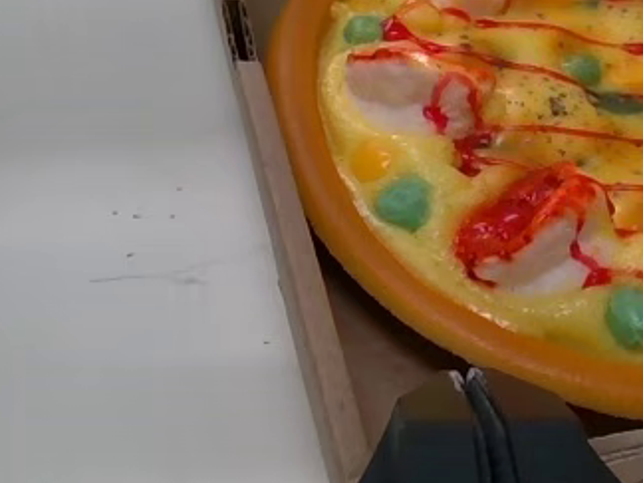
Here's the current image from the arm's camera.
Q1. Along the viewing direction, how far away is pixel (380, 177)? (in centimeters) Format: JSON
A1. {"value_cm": 16.6}

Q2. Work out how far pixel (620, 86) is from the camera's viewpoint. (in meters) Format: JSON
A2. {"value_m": 0.179}

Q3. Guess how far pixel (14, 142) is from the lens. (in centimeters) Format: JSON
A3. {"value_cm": 19.8}

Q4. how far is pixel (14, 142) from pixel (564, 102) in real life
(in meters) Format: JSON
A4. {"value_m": 0.130}

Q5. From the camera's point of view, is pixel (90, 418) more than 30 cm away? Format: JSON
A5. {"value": false}

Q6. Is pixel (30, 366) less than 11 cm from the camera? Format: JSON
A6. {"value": false}

